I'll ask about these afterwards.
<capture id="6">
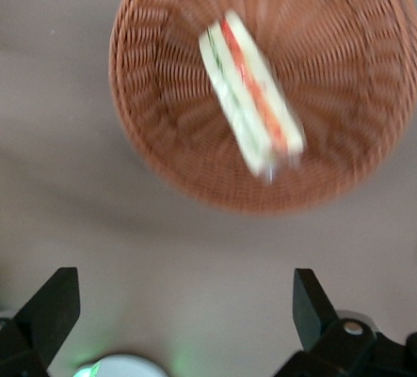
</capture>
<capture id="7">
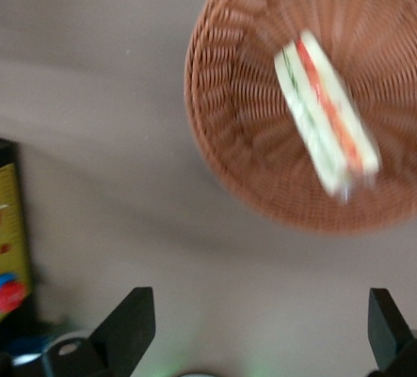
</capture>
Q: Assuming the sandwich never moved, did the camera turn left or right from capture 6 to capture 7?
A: Left.
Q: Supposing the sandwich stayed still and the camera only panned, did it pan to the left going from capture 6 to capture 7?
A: Yes.
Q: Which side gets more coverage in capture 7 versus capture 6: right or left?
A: Left.
